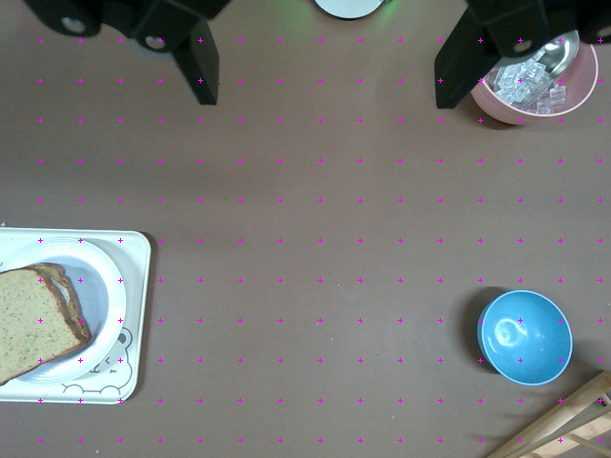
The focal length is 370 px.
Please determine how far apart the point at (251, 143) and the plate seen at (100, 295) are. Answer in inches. 13.9 inches
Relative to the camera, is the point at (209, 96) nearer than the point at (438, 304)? yes
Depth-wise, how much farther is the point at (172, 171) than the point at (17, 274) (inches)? 4.7 inches
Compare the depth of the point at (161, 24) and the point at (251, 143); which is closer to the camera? the point at (161, 24)
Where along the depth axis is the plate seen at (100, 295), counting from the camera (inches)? 23.5 inches
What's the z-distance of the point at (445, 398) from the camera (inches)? 22.5 inches
